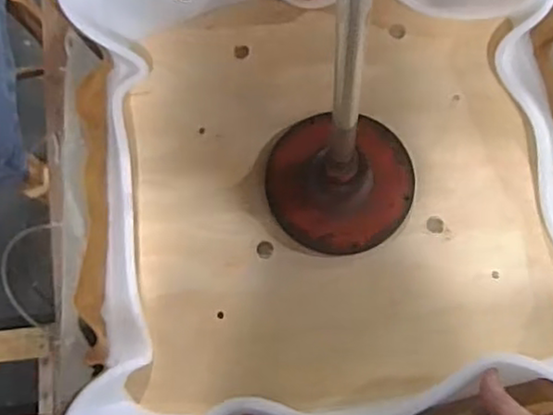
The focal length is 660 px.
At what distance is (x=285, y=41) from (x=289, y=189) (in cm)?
16.8

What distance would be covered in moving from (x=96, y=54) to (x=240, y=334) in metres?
0.314

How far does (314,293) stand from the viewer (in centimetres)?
63.0

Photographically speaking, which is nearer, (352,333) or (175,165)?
(352,333)

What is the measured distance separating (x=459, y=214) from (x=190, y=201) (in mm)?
270

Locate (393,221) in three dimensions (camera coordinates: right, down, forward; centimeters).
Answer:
(11.6, 1.4, 64.2)

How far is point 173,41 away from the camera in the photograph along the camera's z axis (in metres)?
0.725

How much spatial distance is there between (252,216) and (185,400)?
18.3cm

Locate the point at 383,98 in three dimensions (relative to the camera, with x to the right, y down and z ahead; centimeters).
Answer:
(11.5, -11.6, 69.8)

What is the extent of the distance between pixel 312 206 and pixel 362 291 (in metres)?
0.096

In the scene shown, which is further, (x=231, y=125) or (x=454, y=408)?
(x=231, y=125)

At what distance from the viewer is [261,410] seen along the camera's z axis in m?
0.552

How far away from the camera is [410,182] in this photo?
64.8 cm

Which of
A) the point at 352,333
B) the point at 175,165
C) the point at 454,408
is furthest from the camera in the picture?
the point at 175,165

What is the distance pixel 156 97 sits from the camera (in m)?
0.710

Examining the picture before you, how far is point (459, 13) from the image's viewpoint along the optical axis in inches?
27.01

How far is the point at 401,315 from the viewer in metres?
0.616

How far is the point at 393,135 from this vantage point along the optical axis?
66.3 cm

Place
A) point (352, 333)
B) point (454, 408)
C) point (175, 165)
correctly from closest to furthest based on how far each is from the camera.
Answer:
1. point (454, 408)
2. point (352, 333)
3. point (175, 165)

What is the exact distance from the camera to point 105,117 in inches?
27.03

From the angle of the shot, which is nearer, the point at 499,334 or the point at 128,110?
the point at 499,334

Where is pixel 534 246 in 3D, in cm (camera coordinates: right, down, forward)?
(25.6, 3.9, 63.4)

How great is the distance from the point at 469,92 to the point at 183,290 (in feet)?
1.168
